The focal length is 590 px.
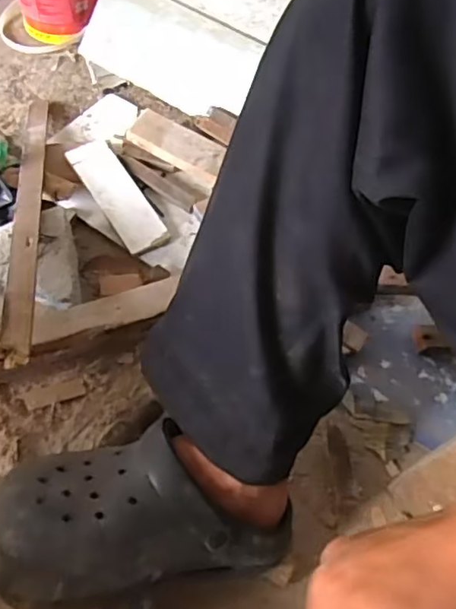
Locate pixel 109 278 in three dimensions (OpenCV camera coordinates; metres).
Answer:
(-0.146, -0.034, 0.724)

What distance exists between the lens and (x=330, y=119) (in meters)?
0.346

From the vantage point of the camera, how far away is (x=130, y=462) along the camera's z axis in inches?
20.11

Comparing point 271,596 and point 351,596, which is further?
point 271,596

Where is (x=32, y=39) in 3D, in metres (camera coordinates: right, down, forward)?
(-0.332, -0.448, 0.922)

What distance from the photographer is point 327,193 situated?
0.372 metres

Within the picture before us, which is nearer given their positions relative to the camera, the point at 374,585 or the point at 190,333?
the point at 374,585

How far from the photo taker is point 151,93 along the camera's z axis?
2.886 feet

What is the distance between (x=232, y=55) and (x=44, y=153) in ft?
1.002

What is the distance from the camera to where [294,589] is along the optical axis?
608 mm

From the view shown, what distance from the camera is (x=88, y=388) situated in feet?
2.158

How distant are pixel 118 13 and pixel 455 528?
822mm

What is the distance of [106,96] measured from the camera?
2.874ft

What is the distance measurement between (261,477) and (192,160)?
431 millimetres

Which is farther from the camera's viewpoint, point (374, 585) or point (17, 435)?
point (17, 435)

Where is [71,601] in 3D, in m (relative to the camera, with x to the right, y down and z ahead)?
(-0.114, 0.207, 0.460)

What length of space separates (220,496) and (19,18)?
85.3cm

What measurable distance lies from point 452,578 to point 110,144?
0.662m

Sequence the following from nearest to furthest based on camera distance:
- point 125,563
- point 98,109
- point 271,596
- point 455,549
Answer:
point 455,549 → point 125,563 → point 271,596 → point 98,109

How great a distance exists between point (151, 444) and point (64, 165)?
43.0 cm

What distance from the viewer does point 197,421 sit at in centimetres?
50.7

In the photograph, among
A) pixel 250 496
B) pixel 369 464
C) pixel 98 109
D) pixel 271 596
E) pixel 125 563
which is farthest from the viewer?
pixel 98 109

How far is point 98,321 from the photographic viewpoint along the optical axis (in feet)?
2.175
